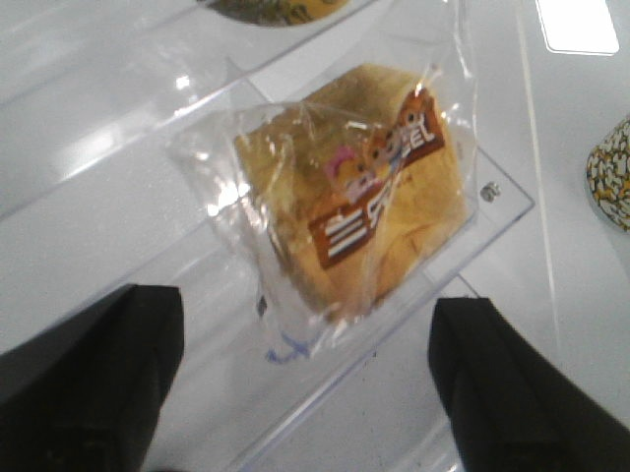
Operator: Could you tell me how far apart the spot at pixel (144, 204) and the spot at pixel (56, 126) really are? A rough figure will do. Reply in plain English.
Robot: They're about 91mm apart.
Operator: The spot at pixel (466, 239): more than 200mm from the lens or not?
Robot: yes
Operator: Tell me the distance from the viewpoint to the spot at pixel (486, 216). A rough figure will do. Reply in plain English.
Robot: 347mm from the camera.
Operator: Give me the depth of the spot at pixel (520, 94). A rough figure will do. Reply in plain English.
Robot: Roughly 397mm from the viewpoint.
